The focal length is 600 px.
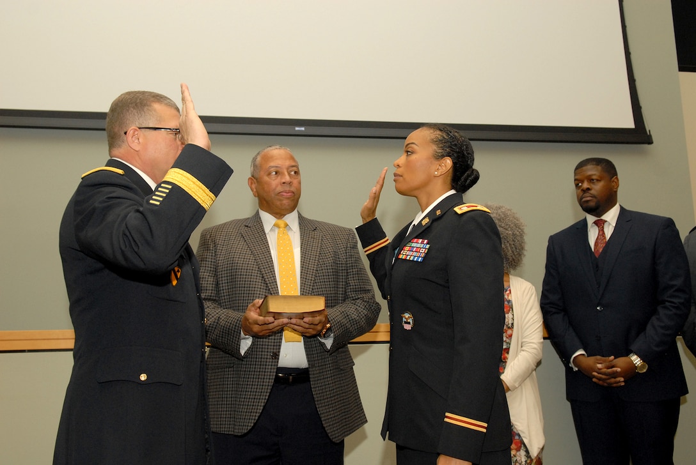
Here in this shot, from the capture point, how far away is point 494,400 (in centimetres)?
176

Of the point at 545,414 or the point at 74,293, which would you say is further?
the point at 545,414

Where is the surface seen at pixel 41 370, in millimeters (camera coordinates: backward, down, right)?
(-2852, 658, -1455)

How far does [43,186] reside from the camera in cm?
310

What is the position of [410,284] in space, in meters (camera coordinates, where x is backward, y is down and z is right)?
(-1.85, 0.16, 0.19)

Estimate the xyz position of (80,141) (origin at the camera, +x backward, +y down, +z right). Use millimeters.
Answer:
(-3145, -478, -1403)

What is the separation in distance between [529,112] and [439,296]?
2.25m

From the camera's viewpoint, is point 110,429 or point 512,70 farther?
point 512,70

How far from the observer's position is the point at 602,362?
2789 mm

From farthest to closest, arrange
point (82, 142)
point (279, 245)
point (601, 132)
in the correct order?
point (601, 132) → point (82, 142) → point (279, 245)

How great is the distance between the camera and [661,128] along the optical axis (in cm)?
388

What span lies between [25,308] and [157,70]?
140cm

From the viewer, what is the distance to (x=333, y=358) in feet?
8.13

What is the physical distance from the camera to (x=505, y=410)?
1788mm

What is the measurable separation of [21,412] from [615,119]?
3.69 meters

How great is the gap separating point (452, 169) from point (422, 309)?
52 centimetres

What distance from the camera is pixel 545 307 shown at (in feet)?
10.2

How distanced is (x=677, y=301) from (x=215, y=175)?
7.65 ft

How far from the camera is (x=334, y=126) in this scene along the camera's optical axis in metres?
3.37

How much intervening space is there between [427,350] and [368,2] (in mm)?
2431

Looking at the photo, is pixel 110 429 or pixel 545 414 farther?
pixel 545 414

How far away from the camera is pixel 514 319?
106 inches

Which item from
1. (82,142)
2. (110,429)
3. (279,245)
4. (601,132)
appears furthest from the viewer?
(601,132)
